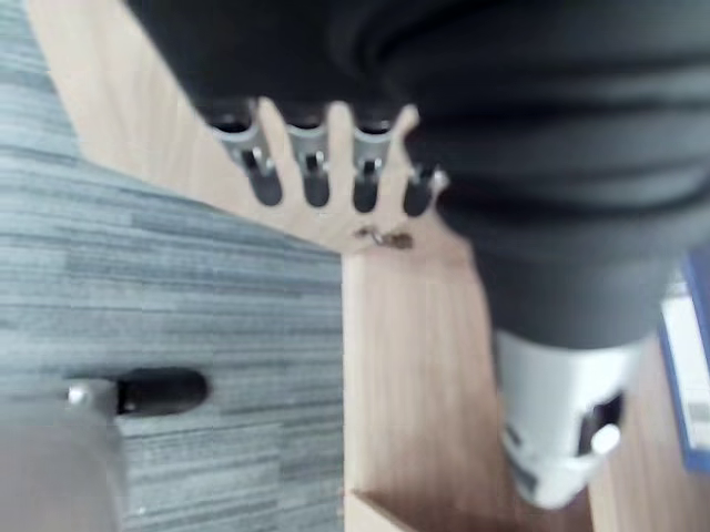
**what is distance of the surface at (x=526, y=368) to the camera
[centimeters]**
5.8 cm

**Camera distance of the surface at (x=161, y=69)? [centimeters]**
28.0 cm

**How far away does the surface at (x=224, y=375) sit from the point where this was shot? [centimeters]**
53.8 cm

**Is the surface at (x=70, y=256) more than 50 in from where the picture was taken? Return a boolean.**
False

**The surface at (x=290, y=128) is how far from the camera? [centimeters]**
11.6 cm

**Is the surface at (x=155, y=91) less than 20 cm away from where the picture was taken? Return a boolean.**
False

